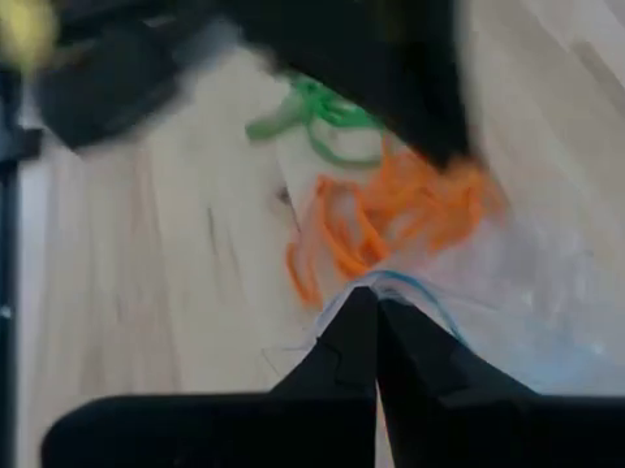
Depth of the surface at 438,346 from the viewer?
It's roughly 7cm from the lens.

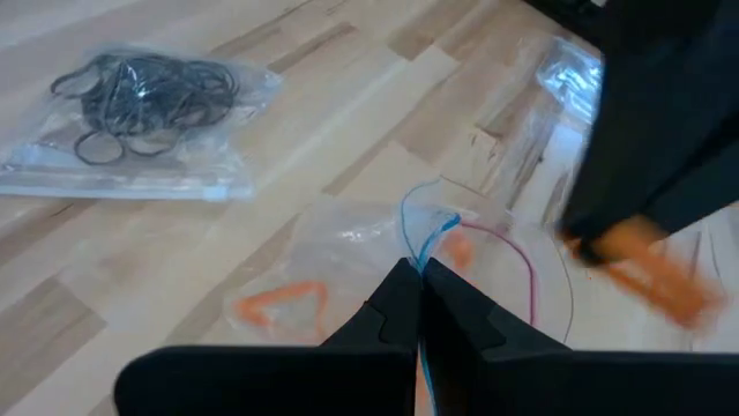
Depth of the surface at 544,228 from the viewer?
It's roughly 33cm from the lens.

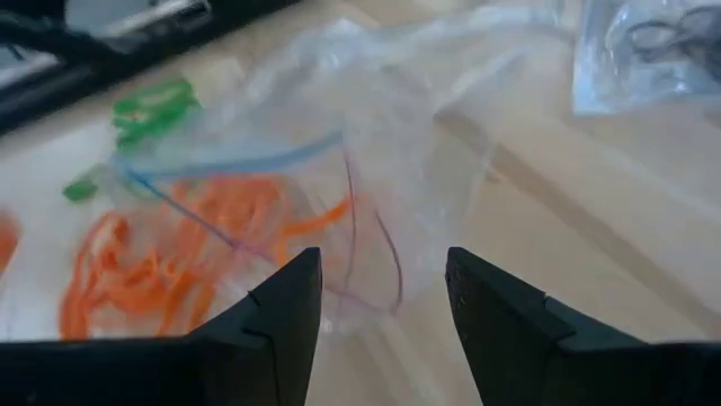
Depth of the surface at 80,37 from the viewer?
It's roughly 33cm from the lens.

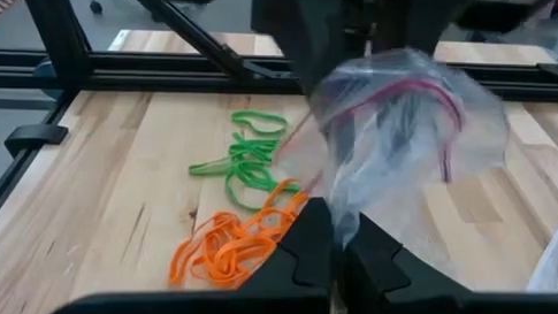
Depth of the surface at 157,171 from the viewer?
It's roughly 40cm from the lens.

